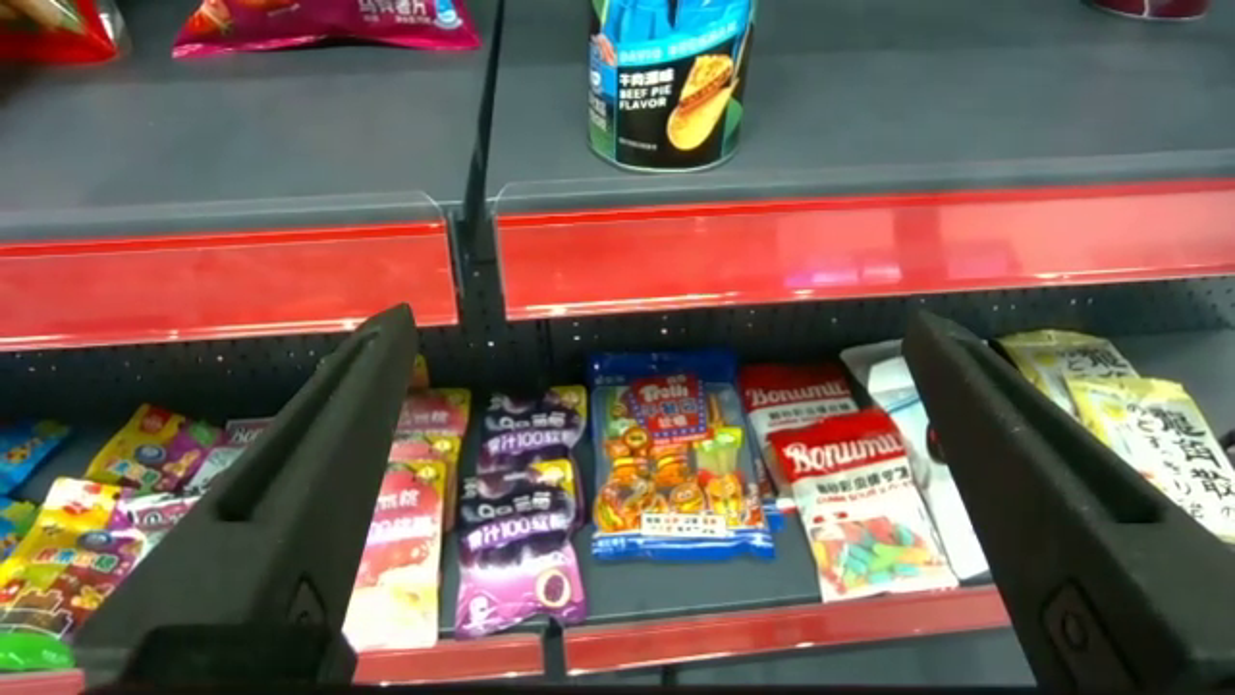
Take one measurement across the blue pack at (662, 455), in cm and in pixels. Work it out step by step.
True size ~ 15.3 cm
Edges: (596, 457), (753, 454)
Size in pixels = sqrt((753 - 596)**2 + (457 - 454)**2) = 157 px
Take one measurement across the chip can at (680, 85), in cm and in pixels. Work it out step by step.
True size ~ 5.8 cm
Edges: (591, 85), (743, 85)
Size in pixels = 743 - 591 = 152 px
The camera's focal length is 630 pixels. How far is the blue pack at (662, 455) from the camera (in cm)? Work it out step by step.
Distance = focal length * true size / size in pixels = 630 * 15.3 / 157 = 61.4 cm
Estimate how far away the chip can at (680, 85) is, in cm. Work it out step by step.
Distance = focal length * true size / size in pixels = 630 * 5.8 / 152 = 24.0 cm
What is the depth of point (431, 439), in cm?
63.5
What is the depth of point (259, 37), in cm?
35.6
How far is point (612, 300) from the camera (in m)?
0.246
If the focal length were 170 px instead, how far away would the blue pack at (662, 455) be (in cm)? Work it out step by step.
Distance = focal length * true size / size in pixels = 170 * 15.3 / 157 = 16.6 cm
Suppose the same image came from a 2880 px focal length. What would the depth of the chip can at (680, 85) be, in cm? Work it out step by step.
Distance = focal length * true size / size in pixels = 2880 * 5.8 / 152 = 109.9 cm
